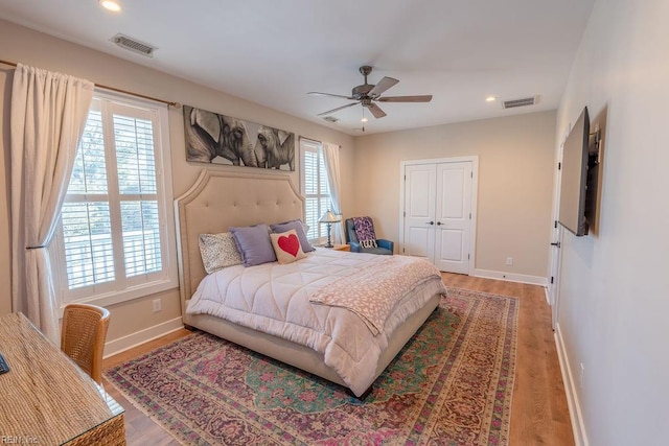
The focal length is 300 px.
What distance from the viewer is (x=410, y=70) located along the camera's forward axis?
2.91 meters

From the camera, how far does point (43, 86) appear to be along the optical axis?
216 centimetres

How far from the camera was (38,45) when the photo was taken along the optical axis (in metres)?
2.20

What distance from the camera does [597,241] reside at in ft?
5.13

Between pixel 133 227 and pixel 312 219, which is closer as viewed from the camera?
pixel 133 227

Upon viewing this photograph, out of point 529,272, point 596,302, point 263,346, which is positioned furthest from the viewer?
point 529,272

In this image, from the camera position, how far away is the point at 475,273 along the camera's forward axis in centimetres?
501

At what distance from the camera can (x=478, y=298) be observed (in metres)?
3.94

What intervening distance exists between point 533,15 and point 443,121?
2.89 m

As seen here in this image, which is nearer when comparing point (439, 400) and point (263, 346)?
point (439, 400)

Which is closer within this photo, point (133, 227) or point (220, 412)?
point (220, 412)

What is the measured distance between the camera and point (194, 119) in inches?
125

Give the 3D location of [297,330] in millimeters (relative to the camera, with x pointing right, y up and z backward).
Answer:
(-272, -789, -2197)

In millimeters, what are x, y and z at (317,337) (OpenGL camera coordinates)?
(-120, -802, -2090)

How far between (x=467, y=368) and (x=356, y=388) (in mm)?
1022

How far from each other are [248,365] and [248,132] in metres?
2.68

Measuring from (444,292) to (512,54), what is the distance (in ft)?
7.97

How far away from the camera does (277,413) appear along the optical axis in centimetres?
192

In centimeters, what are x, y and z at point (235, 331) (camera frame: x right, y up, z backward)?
(-88, -96, -266)

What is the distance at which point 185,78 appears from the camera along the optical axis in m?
3.10

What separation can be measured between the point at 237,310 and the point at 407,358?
1499 millimetres

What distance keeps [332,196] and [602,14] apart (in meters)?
3.97

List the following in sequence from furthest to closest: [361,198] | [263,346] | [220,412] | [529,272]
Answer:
1. [361,198]
2. [529,272]
3. [263,346]
4. [220,412]
